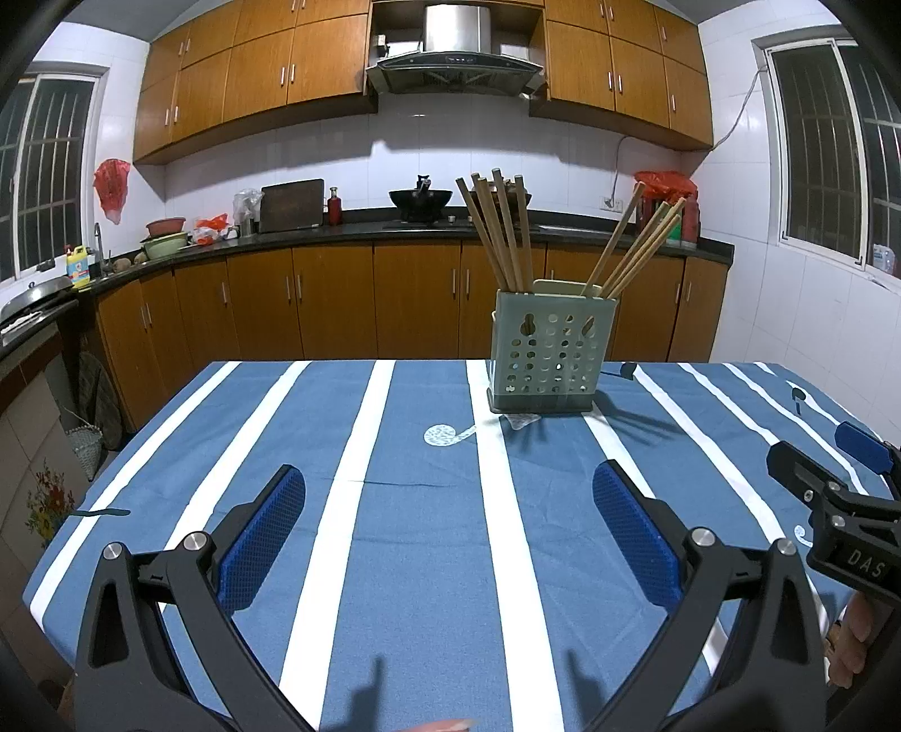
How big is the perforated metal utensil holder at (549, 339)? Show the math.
Physical size ≈ 15.5 cm
Edge pixels: (548, 412), (556, 280)
Size in the image = √((556 - 548)² + (412 - 280)²) = 132 px
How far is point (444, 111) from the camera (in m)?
1.611
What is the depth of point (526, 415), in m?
0.394
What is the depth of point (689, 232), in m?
1.659
